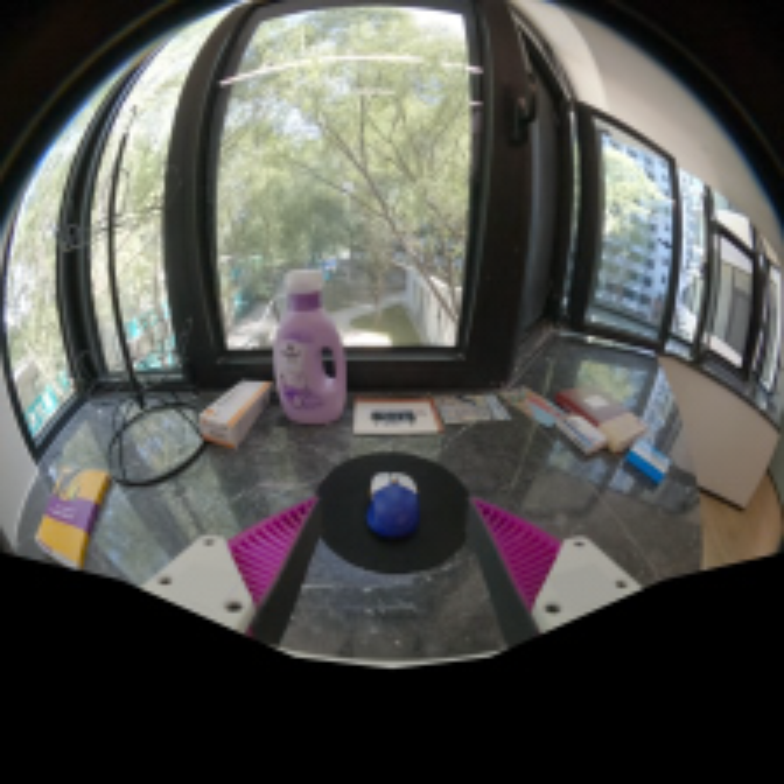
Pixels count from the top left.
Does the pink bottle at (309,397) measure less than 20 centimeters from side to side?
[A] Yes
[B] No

[A]

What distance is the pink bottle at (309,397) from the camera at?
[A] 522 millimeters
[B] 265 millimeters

[A]

